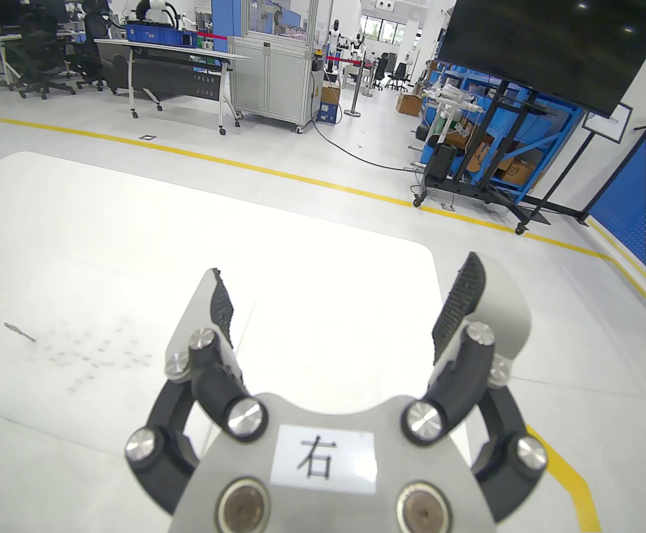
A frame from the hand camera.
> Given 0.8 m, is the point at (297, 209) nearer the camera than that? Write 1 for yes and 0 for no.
0
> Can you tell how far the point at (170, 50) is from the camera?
2.26 m
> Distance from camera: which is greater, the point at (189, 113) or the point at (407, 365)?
the point at (189, 113)
